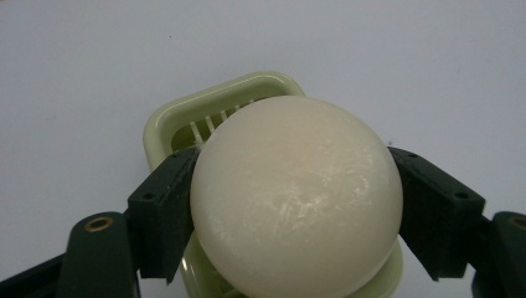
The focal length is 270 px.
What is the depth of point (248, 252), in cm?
6.7
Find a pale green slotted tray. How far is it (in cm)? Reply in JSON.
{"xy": [181, 124], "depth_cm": 14.1}
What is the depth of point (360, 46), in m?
0.20
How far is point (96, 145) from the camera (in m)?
0.16
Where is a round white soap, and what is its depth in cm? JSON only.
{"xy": [297, 193], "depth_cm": 7.0}
